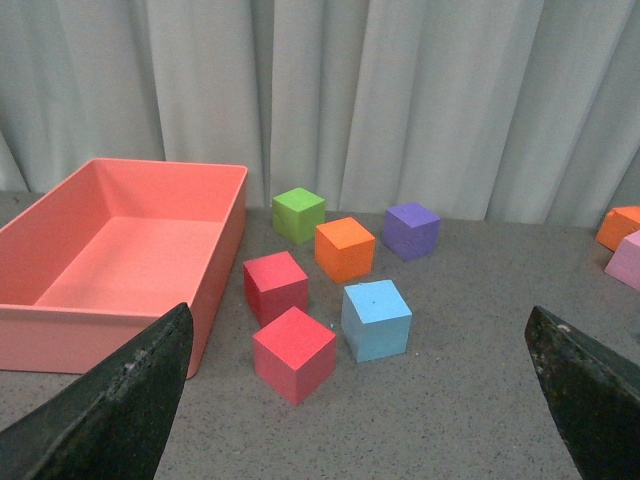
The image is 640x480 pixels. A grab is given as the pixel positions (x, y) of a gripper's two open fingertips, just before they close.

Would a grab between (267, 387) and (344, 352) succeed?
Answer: Yes

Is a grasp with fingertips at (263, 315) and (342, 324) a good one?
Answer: No

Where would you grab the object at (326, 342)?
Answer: [[251, 350], [338, 362]]

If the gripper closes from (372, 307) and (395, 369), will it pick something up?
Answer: No

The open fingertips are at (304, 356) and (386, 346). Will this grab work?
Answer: No

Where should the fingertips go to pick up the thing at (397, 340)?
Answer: [[338, 306], [410, 340]]

